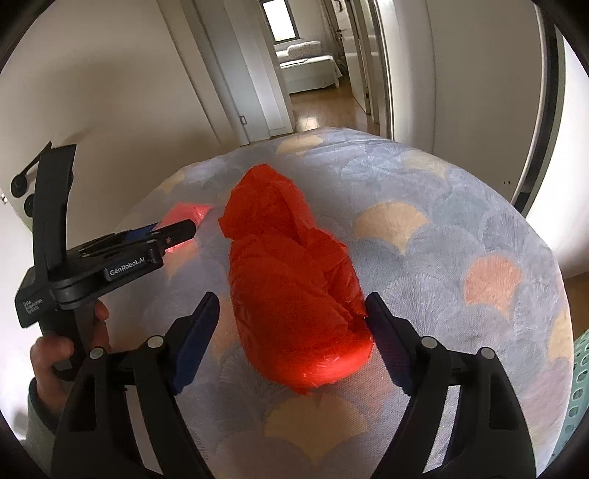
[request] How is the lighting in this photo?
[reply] Bright and fairly even
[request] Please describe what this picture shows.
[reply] A crumpled bright red bundle sits on a table with a scallop-patterned covering, with black gripper jaws in front, a hand holding a black device at the left, and a doorway to another room behind.
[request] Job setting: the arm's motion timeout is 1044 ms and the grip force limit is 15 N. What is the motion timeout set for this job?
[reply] The motion timeout is 1044 ms.
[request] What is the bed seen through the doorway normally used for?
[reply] It is normally used for sleeping or resting.
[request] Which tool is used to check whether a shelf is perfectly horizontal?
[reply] A spirit level
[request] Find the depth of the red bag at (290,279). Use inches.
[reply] Approximately 3.9 inches.
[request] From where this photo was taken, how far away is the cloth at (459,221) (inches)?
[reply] Approximately 5.6 inches.
